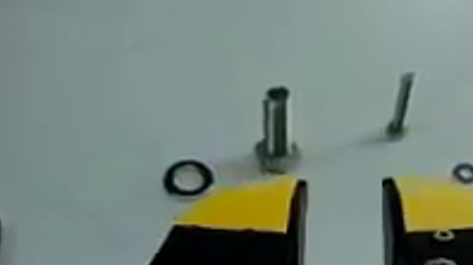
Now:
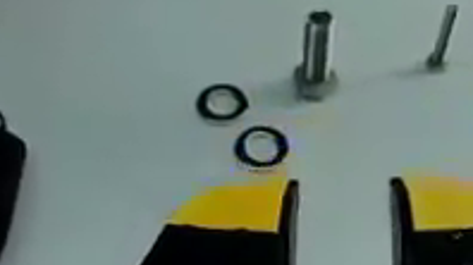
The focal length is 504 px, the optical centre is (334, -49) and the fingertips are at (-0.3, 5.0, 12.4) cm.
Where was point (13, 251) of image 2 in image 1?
out of view
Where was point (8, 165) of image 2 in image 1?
out of view
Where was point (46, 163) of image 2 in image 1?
[21, 240]
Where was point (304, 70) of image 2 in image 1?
[265, 145]
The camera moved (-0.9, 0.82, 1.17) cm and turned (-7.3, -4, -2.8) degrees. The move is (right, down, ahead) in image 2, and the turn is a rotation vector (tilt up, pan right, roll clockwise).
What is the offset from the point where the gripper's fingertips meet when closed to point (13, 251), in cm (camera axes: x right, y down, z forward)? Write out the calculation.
Same point in image 1: out of view, so can't triangulate
Estimated depth ~ 21.5 cm
Right of the camera ~ -19.3 cm
Down from the camera ~ 18.0 cm
From the fingertips = (right, down, depth) - fingertips = (-19.3, 18.0, 21.5) - (-0.3, 5.0, 12.4) = (-19.0, 13.0, 9.1) cm
Between the fingers? no
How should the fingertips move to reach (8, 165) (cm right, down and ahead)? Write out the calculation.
Same point in image 1: out of view, so can't triangulate
Estimated depth ~ 25.1 cm
Right of the camera ~ -20.9 cm
Down from the camera ~ 13.7 cm
From the fingertips = (right, down, depth) - fingertips = (-20.9, 13.7, 25.1) - (-0.3, 5.0, 12.4) = (-20.6, 8.7, 12.7) cm
Between the fingers? no
